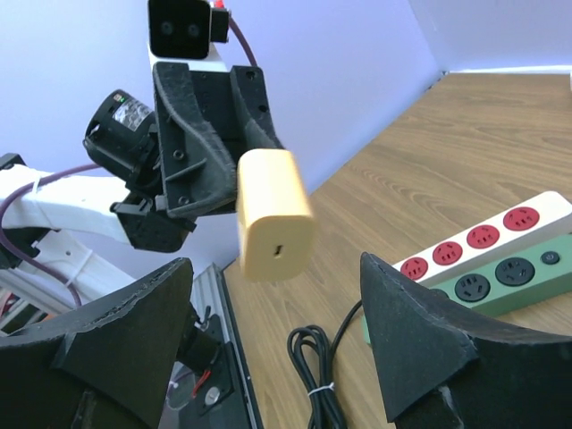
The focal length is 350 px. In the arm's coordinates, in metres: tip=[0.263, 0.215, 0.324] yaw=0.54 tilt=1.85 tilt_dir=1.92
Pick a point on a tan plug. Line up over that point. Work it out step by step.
Tan plug: at (277, 222)
Going straight down, the gripper lands at: (275, 262)
Error right in the image ≈ 0.014 m
Error up in the image ≈ -0.004 m
Image right, in the arm's axes = (cos(yaw), sin(yaw)) = (cos(0.54), sin(0.54)) = (0.858, 0.514)
Image up, in the arm's axes = (-sin(yaw), cos(yaw)) = (-0.514, 0.858)
Move = error right × image right + error up × image up = 0.014 × (0.858, 0.514) + (-0.004) × (-0.514, 0.858) = (0.014, 0.004) m
Target = tip + move = (0.263, 0.215) + (0.014, 0.004) = (0.277, 0.219) m
Length of the move = √(0.014² + 0.004²) = 0.015 m
Already lined up (within 0.02 m)? 0.015 < 0.02, so yes
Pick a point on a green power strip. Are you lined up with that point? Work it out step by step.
Green power strip: at (515, 281)
Going straight down, the gripper lands at: (275, 262)
Error right in the image ≈ 0.111 m
Error up in the image ≈ 0.154 m, ignoring height (the point only appears below the landing spot because of the viewpoint)
Image right, in the arm's axes = (cos(yaw), sin(yaw)) = (cos(0.54), sin(0.54)) = (0.858, 0.514)
Image up, in the arm's axes = (-sin(yaw), cos(yaw)) = (-0.514, 0.858)
Move = error right × image right + error up × image up = 0.111 × (0.858, 0.514) + 0.154 × (-0.514, 0.858) = (0.016, 0.189) m
Target = tip + move = (0.263, 0.215) + (0.016, 0.189) = (0.279, 0.404) m
Length of the move = √(0.016² + 0.189²) = 0.190 m
Lined up (within 0.02 m)? 0.190 ≥ 0.02, so no
